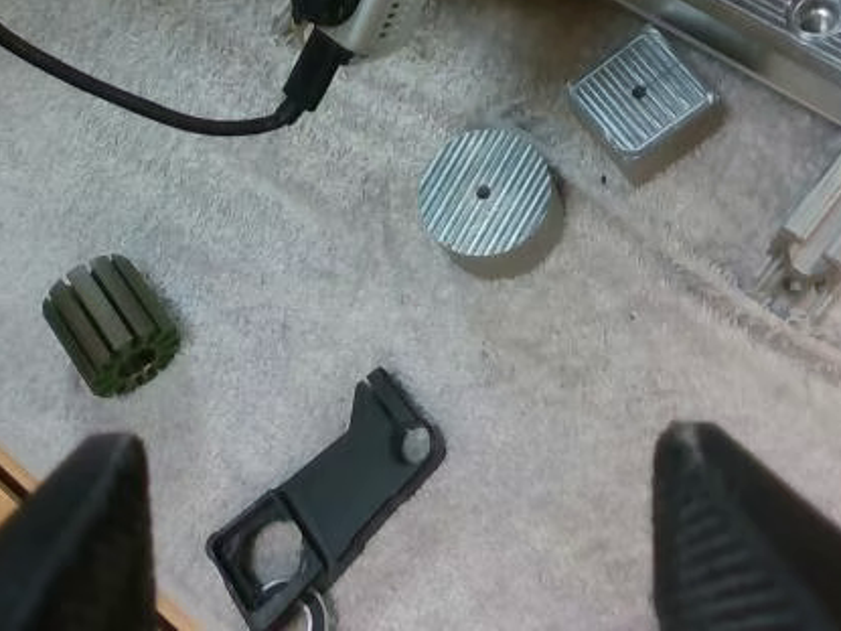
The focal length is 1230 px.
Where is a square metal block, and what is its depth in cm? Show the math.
Pixel: (641, 102)
Endpoints: (608, 59), (686, 153)
Size in the image = √((686 - 608)² + (153 - 59)²) = 122 px
Real size ≈ 4.4 cm
Distance from the camera = focal length · real size / size in the image = 1230 · 4.4 / 122 = 44.4 cm
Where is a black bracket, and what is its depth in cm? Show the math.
Pixel: (390, 449)
Endpoints: (294, 477), (364, 545)
Size in the image = √((364 - 294)² + (545 - 477)²) = 98 px
Real size ≈ 3.5 cm
Distance from the camera = focal length · real size / size in the image = 1230 · 3.5 / 98 = 43.9 cm
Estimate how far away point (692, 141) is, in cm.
45.2
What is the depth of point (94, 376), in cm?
47.1
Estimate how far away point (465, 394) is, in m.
0.453
